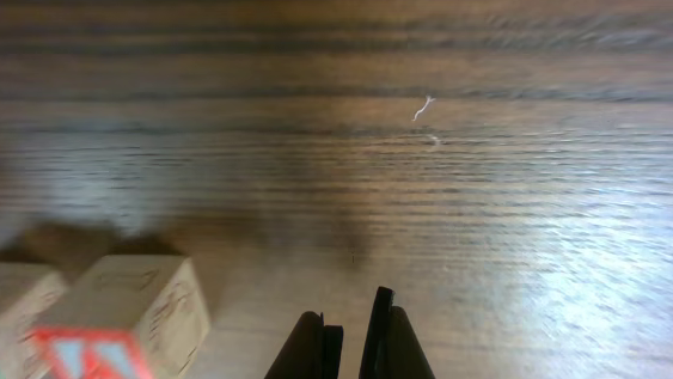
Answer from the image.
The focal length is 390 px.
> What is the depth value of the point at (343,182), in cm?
9.9 centimetres.
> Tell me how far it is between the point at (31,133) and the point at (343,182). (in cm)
8.8 centimetres.
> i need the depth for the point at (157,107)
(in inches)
3.8 inches.
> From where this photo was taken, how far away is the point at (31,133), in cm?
10.6 centimetres.
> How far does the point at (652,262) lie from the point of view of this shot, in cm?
9.7 centimetres.
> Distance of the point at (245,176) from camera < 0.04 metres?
No.
